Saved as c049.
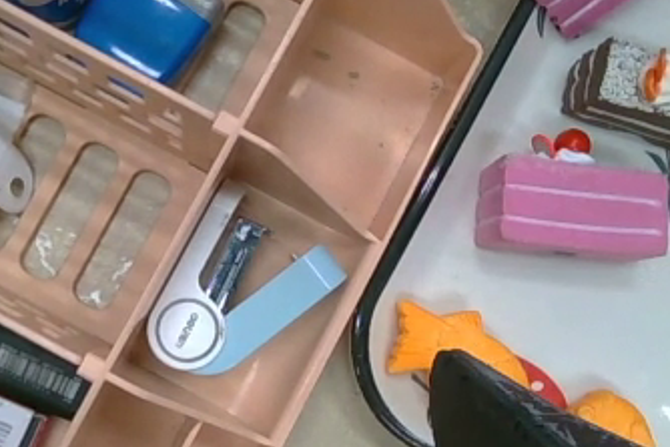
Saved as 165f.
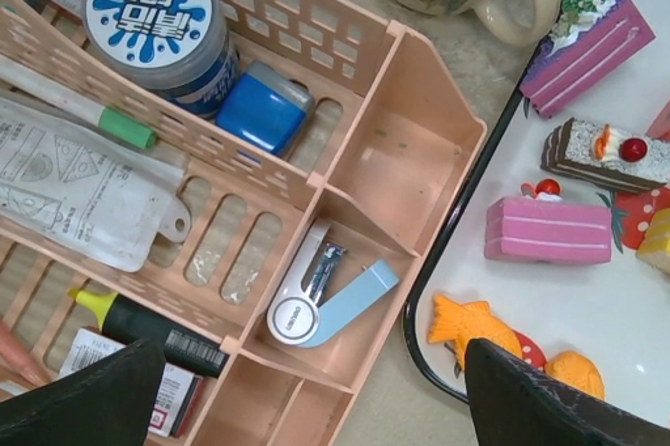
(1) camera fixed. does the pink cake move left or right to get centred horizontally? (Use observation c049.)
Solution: left
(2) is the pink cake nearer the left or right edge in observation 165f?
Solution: right
